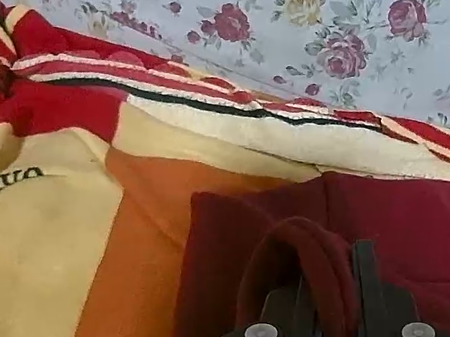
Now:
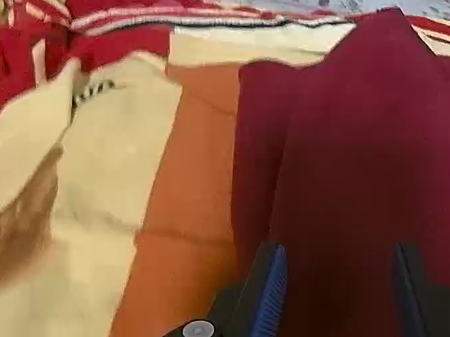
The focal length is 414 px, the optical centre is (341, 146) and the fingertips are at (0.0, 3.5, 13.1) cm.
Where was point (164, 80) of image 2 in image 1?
[103, 175]
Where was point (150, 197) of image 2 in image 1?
out of view
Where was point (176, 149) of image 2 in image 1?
[108, 281]
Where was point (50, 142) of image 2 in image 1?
out of view
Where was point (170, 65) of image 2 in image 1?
[113, 152]
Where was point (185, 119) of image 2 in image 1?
[122, 240]
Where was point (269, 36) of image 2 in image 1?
[239, 129]
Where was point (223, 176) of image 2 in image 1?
[160, 333]
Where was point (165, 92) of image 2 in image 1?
[103, 193]
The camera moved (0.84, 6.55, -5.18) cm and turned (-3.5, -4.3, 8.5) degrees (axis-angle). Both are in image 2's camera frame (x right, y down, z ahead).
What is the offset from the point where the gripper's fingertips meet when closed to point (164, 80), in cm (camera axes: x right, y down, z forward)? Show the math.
Same point in image 1: (103, 175)
Lens distortion: too large to triangulate
Depth by eye ≈ 25.7 cm
Right of the camera ≈ -11.9 cm
Down from the camera ≈ -4.5 cm
Offset = (right, down, depth) - fingertips = (-11.9, -4.5, 25.7) - (0.0, 3.5, 13.1) = (-11.9, -8.0, 12.6) cm
Would the fingertips close on that exact spot? no
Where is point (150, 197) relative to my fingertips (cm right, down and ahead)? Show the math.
Same point in image 1: out of view, so can't triangulate
Depth by eye ≈ 19.6 cm
Right of the camera ≈ -9.8 cm
Down from the camera ≈ 2.6 cm
Offset = (right, down, depth) - fingertips = (-9.8, 2.6, 19.6) - (0.0, 3.5, 13.1) = (-9.8, -0.9, 6.5) cm
Would the fingertips close on that exact spot? no
